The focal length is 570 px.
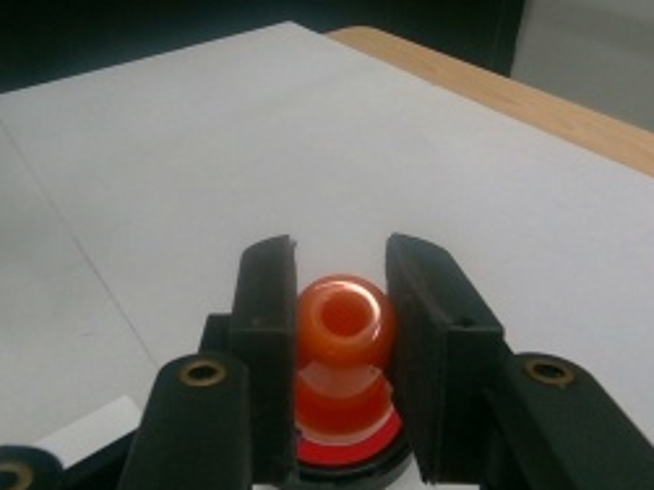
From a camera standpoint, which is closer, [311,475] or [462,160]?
[311,475]

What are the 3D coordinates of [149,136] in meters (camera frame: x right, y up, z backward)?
(-0.122, 0.074, -0.384)

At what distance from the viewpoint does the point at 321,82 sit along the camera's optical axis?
1.491ft

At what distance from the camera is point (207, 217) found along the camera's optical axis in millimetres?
311

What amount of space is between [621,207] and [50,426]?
304mm

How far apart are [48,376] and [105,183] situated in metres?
0.15

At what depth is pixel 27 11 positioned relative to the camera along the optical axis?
527mm

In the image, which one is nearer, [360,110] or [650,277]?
[650,277]

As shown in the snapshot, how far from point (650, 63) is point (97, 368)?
161.9cm

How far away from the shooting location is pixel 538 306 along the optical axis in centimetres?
26.0

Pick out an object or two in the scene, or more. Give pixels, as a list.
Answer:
- small orange bottle [342, 321]
- red disc [345, 454]

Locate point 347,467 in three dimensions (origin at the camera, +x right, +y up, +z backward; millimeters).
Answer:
(6, -72, -182)

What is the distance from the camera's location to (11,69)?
52.4 centimetres

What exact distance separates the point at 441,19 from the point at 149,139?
97.6 cm

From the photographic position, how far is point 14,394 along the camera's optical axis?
0.22 m

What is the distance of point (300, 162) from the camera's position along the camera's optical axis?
0.36 meters

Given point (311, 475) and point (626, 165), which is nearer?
point (311, 475)

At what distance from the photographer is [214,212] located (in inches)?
12.38
